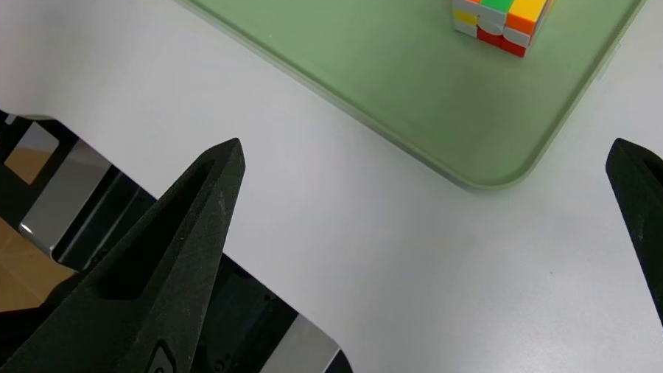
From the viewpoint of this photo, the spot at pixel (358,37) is 361 millimeters away.
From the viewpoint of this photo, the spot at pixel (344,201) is 353 millimeters away.
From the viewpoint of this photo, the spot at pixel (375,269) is 341 millimeters away.
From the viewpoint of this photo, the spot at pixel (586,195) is 305 millimeters away.
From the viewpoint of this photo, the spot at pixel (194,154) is 392 millimeters away.
